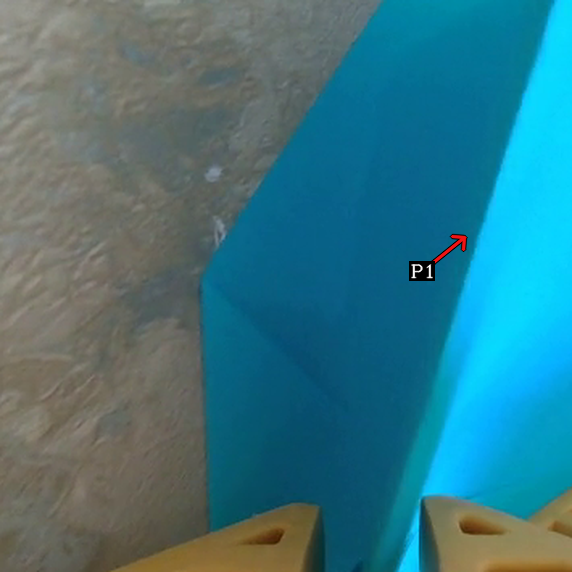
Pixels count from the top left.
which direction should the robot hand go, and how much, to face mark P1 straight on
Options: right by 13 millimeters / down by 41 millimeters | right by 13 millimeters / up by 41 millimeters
right by 13 millimeters / up by 41 millimeters
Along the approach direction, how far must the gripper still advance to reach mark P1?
12 millimeters.
